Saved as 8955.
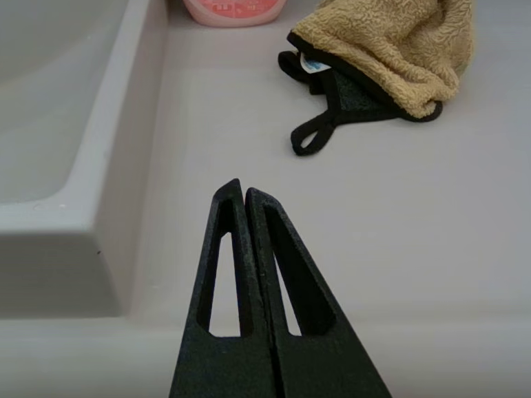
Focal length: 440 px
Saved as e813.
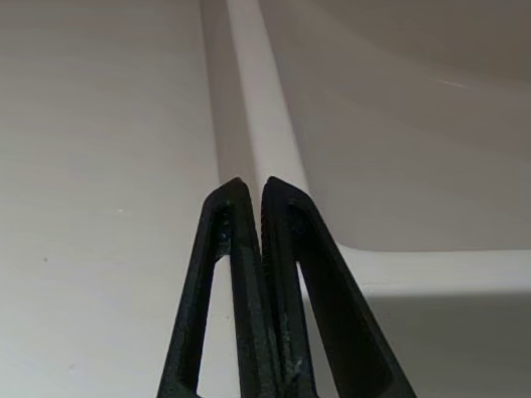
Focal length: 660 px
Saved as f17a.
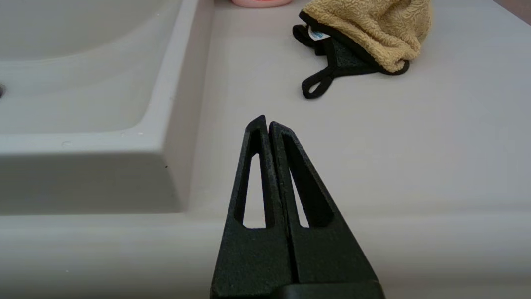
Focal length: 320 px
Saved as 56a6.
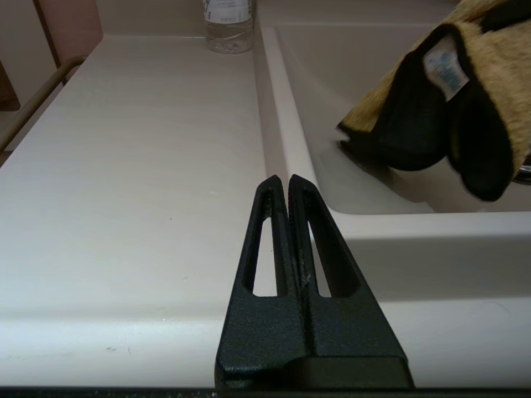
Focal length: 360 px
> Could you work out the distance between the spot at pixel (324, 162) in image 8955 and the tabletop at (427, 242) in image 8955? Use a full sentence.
The distance separating the spot at pixel (324, 162) in image 8955 and the tabletop at (427, 242) in image 8955 is roughly 8.0 centimeters.
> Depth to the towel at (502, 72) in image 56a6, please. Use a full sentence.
From the lens, the towel at (502, 72) in image 56a6 is about 22.8 centimeters away.
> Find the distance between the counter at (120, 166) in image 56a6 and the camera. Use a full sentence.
The camera sees the counter at (120, 166) in image 56a6 at a depth of 30.0 centimeters.
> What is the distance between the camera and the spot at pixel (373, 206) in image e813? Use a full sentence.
From the lens, the spot at pixel (373, 206) in image e813 is about 36.1 centimeters away.
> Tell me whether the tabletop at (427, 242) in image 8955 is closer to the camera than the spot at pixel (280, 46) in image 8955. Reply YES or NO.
YES
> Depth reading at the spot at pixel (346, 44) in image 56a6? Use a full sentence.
From the lens, the spot at pixel (346, 44) in image 56a6 is about 43.7 centimeters away.
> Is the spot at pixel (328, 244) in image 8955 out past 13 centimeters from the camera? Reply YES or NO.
YES
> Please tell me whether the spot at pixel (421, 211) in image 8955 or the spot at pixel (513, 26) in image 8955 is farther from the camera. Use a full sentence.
For the spot at pixel (421, 211) in image 8955 versus the spot at pixel (513, 26) in image 8955, the deeper object is the spot at pixel (513, 26) in image 8955.
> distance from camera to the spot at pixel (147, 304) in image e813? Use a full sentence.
The camera sees the spot at pixel (147, 304) in image e813 at a depth of 24.1 centimeters.
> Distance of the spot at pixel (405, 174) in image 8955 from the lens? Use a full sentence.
The spot at pixel (405, 174) in image 8955 has a depth from the camera of 28.6 centimeters.
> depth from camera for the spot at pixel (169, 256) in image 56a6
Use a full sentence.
Seen from the camera, the spot at pixel (169, 256) in image 56a6 lies at a depth of 23.3 centimeters.
